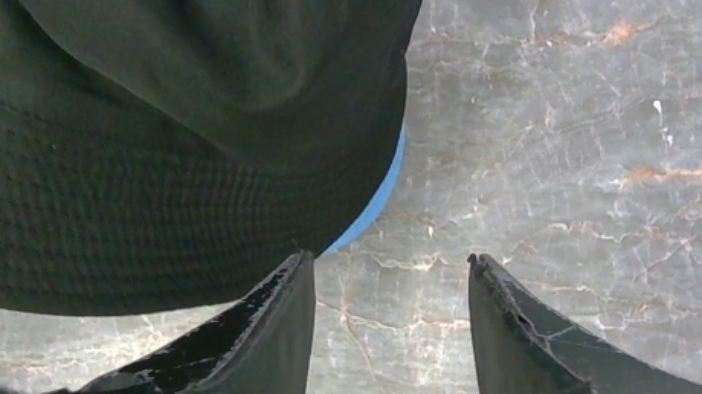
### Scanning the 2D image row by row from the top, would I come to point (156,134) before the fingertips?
yes

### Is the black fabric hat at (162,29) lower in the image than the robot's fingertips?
no

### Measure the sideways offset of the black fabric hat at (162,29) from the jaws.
left by 0.055 m

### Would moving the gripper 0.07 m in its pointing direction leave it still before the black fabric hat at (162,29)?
no

